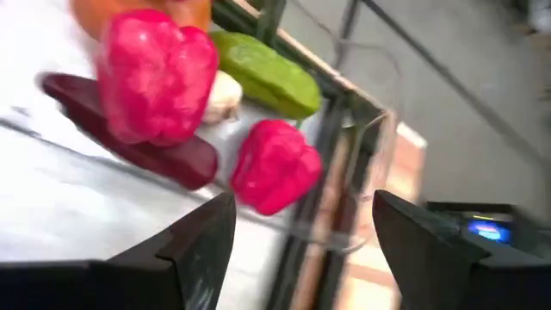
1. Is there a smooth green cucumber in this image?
yes
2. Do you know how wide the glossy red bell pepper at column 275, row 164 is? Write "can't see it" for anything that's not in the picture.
The span of the glossy red bell pepper at column 275, row 164 from edge to edge is 7.2 cm.
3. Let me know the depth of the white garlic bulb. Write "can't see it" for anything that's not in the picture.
Measured from the camera, the white garlic bulb is 20.8 cm away.
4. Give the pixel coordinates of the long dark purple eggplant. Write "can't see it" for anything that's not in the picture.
column 129, row 143
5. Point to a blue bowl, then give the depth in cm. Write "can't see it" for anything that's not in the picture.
can't see it
